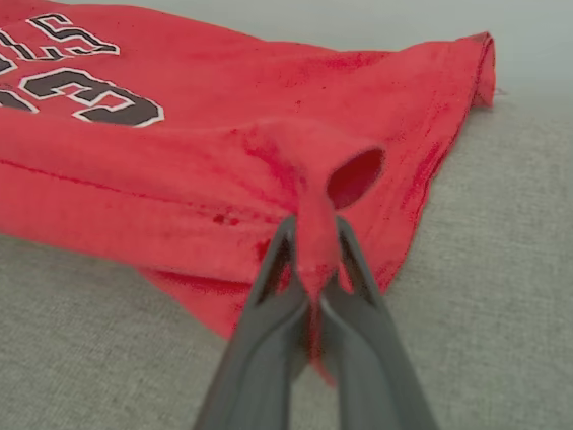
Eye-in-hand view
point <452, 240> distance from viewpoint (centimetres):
19.9
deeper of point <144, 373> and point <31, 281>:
point <31, 281>
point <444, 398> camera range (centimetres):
15.8
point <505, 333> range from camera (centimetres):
17.1
